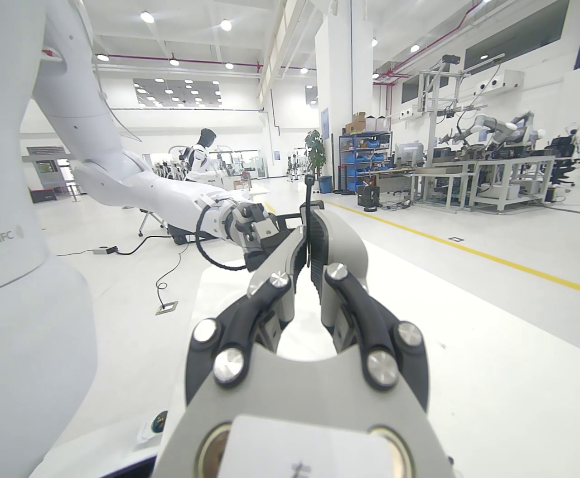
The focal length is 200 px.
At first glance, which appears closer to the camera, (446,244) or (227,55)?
(446,244)

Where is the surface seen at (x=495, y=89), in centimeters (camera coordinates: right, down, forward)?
(432.3, -308.6, 463.8)

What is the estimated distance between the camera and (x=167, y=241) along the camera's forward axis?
9.523ft

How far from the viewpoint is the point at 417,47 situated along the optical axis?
221.62 inches

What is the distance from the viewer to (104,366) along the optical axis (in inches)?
43.62

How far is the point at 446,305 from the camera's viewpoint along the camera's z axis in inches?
16.71

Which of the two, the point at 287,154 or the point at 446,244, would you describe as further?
the point at 287,154

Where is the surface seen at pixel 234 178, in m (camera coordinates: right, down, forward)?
(-1.157, -0.712, 3.182)

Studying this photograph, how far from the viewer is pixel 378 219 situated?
322.2 centimetres

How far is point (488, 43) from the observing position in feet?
16.351

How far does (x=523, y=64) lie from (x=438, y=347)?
23.681ft

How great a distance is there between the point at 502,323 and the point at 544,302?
62.25 inches

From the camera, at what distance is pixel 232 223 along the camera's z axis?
331 mm

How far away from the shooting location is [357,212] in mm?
3669

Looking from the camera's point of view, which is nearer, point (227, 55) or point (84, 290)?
point (84, 290)

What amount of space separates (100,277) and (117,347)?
126.0 centimetres

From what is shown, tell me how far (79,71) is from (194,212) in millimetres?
290

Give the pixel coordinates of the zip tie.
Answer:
(309, 192)
